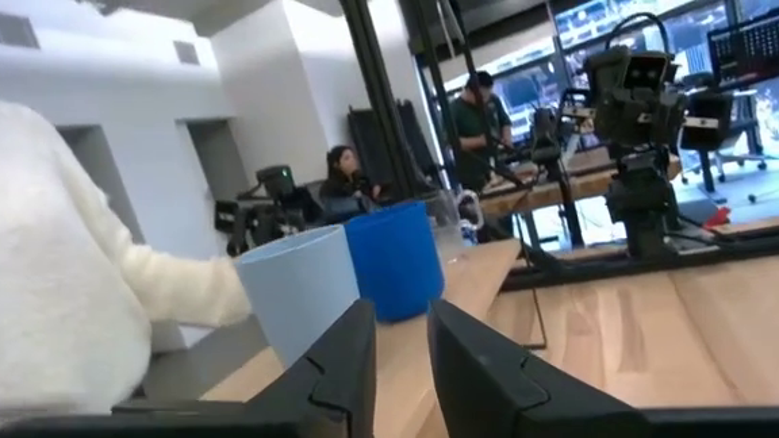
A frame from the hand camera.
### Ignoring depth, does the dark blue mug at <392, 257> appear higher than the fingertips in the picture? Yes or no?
yes

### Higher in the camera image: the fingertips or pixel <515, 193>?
pixel <515, 193>

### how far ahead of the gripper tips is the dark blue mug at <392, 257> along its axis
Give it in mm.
238 millimetres

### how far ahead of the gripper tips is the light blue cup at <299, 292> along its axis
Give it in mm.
141 millimetres

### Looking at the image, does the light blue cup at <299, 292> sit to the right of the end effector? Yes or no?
no

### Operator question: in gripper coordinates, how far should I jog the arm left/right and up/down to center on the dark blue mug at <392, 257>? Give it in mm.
right: 8 millimetres; down: 83 millimetres

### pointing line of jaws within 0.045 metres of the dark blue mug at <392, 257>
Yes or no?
no

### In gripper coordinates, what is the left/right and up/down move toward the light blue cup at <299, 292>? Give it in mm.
left: 53 millimetres; down: 66 millimetres

